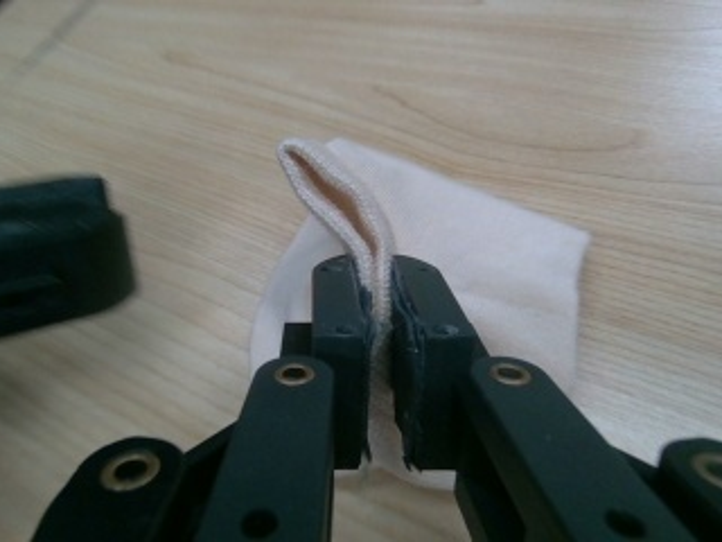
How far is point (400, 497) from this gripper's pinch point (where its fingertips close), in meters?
0.05

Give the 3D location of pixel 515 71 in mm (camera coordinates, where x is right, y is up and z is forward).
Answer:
(58, 75, 187)

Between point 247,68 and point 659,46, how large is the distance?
0.16m

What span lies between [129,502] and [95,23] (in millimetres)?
299

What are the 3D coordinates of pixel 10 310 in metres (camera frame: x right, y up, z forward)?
(-0.077, -0.009, 0.102)

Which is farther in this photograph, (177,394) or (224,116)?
(224,116)

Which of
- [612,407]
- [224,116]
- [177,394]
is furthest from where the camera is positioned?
[224,116]

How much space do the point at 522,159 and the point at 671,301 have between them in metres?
0.06

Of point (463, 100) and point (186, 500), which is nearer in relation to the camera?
point (186, 500)

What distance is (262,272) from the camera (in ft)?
0.54

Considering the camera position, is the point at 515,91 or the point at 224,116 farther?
the point at 224,116

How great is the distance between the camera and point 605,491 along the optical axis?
0.05 m

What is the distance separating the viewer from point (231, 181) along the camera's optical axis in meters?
0.19

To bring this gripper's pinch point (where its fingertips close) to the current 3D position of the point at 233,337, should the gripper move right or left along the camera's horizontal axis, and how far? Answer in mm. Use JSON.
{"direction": "left", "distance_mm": 43}

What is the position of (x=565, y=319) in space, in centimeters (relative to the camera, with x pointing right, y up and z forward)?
(5.0, -1.2, 12.4)

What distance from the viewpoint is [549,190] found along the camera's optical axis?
15.9 cm

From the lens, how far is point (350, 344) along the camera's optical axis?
7.5 centimetres

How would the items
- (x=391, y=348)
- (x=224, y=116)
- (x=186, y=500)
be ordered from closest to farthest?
(x=186, y=500) < (x=391, y=348) < (x=224, y=116)

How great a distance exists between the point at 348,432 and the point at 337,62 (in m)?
0.18

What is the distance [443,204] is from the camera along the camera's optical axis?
6.24 inches

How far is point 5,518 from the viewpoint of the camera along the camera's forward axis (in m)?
0.14

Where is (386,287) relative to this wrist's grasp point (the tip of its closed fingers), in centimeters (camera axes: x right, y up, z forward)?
(0.3, 0.3, -1.7)

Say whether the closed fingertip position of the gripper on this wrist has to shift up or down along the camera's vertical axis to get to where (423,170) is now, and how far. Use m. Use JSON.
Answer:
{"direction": "up", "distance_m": 0.041}

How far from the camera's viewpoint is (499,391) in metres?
0.07

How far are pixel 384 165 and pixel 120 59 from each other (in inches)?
6.57

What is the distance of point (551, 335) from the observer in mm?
120

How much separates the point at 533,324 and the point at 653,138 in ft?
0.28
